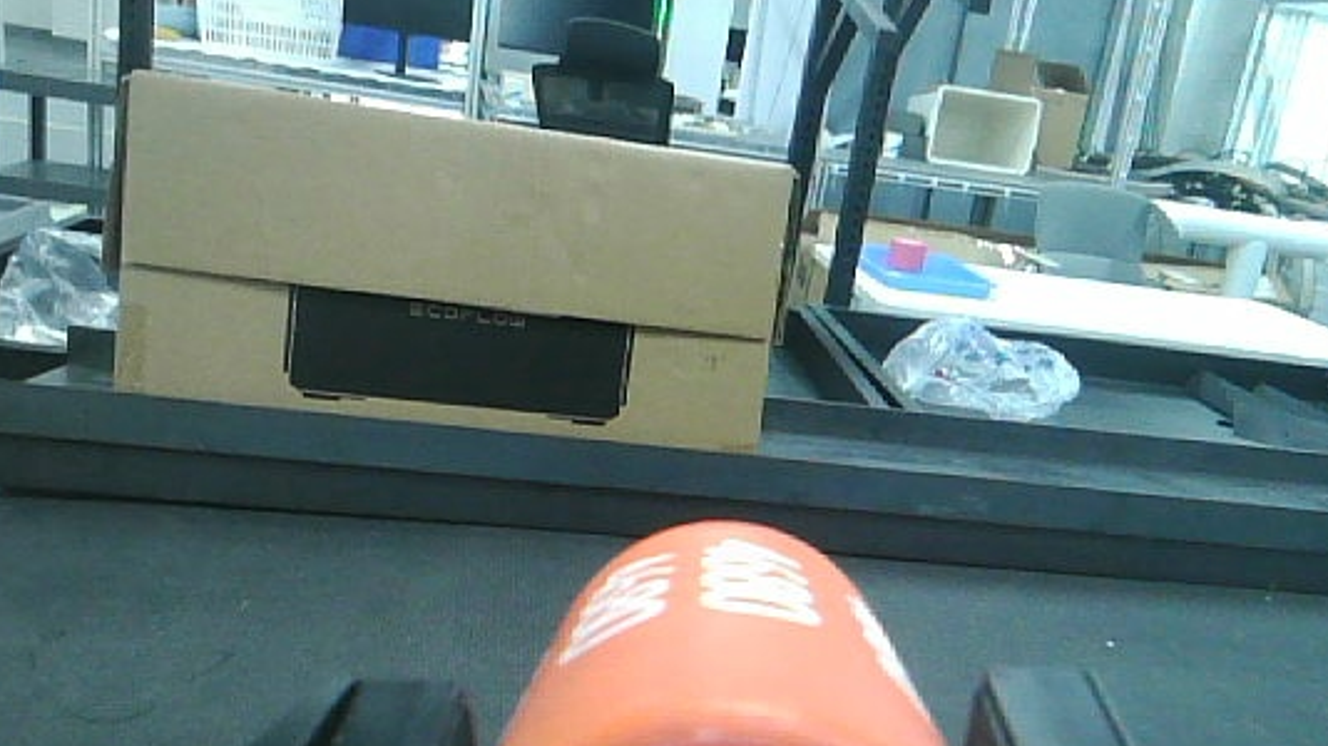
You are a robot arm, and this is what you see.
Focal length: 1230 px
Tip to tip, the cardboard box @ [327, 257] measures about 45cm.
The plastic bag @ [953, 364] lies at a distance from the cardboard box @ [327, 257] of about 104cm.
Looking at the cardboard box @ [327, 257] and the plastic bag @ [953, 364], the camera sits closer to the cardboard box.
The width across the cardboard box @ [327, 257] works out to 21cm.
